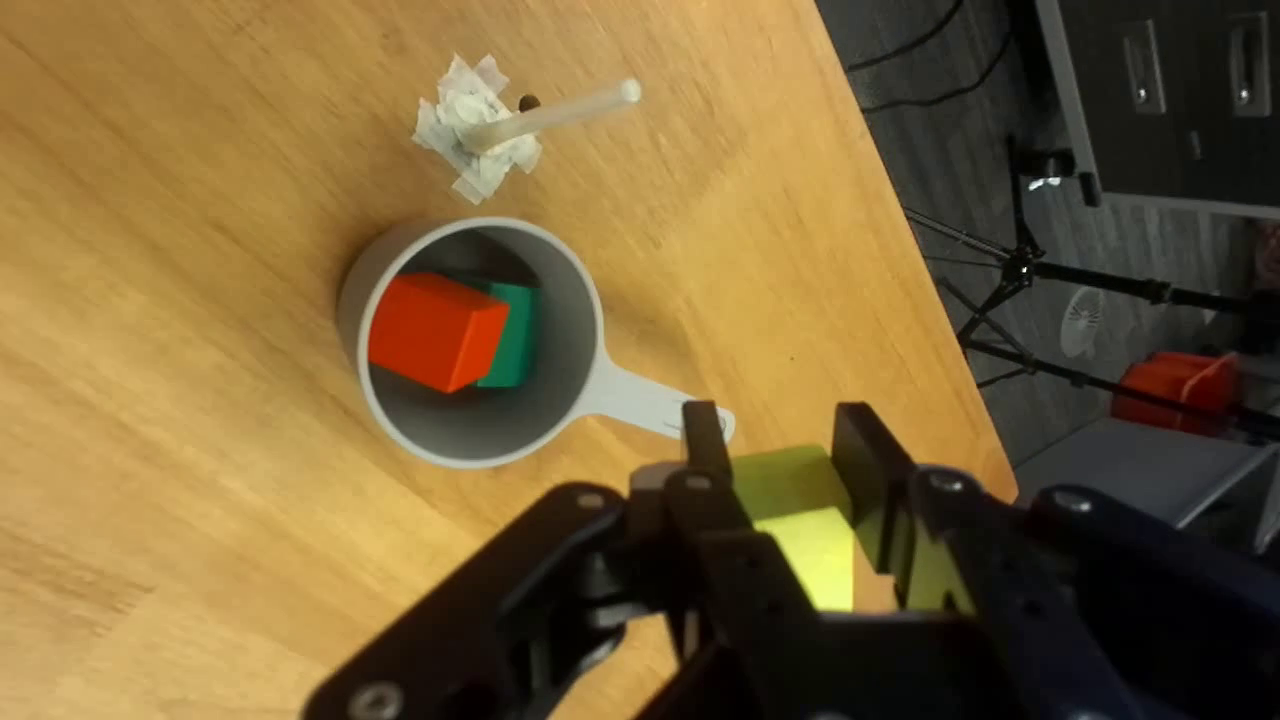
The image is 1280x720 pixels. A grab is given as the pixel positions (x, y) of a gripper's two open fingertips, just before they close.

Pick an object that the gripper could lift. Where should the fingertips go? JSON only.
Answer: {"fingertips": [[528, 100], [603, 141]]}

